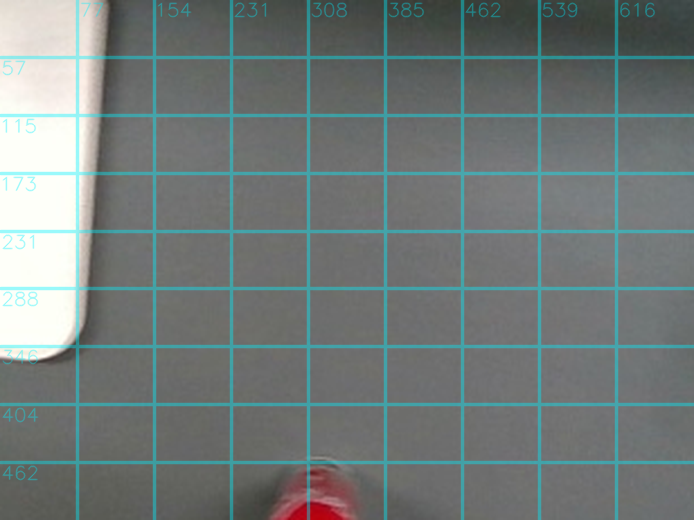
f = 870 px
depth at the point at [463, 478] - 60 centimetres.
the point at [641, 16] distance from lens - 60 centimetres.
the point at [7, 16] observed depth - 60 centimetres.
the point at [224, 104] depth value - 60 centimetres.
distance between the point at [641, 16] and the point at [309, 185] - 25 centimetres.
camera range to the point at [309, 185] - 60 centimetres.
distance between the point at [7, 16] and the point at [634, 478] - 54 centimetres.
